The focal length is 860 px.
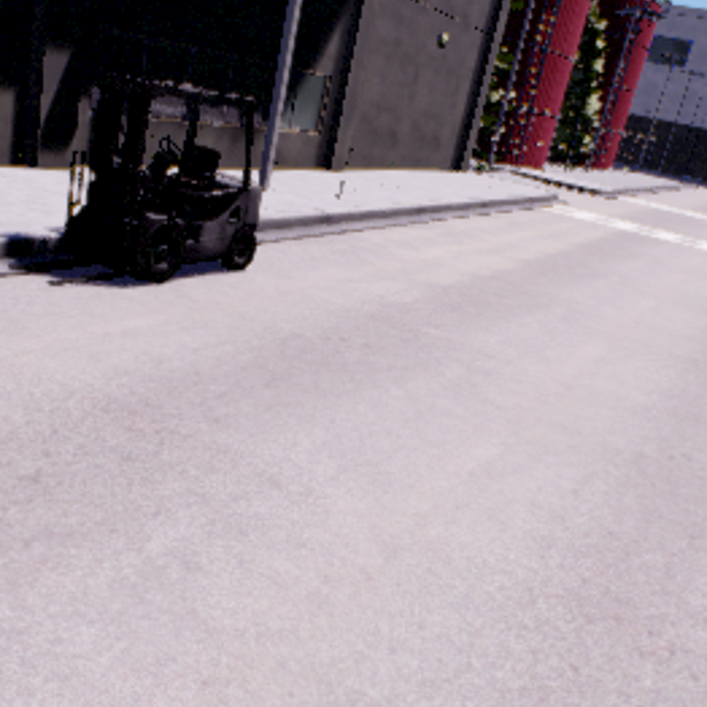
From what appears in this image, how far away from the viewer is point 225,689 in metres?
3.83

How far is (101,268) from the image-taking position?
413 inches

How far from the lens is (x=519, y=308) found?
13396 mm

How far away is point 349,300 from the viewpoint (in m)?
11.6

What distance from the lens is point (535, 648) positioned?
470 centimetres

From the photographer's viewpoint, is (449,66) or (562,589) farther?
(449,66)

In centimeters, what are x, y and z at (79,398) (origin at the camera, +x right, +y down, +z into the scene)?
(-215, 36, 663)

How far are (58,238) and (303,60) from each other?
13.1 metres

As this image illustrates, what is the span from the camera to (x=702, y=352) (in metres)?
13.2

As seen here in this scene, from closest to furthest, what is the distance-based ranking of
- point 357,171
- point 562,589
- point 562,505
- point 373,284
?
point 562,589 < point 562,505 < point 373,284 < point 357,171

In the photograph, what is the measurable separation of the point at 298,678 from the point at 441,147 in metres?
29.8

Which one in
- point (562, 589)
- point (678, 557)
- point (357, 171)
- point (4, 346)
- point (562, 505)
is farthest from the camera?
point (357, 171)

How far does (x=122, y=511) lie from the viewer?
5.14 metres

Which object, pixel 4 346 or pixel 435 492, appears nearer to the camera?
pixel 435 492

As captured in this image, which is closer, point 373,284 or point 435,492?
point 435,492

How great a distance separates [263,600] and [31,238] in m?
6.91

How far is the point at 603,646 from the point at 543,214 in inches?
965

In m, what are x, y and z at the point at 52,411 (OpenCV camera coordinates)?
(-2.25, 0.44, 6.29)

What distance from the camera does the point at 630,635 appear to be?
5058mm

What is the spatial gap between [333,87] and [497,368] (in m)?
15.7

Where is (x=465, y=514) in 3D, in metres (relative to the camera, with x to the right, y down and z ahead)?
(0.79, 1.16, 6.15)

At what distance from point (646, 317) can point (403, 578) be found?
1103 cm

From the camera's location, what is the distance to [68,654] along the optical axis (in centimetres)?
382
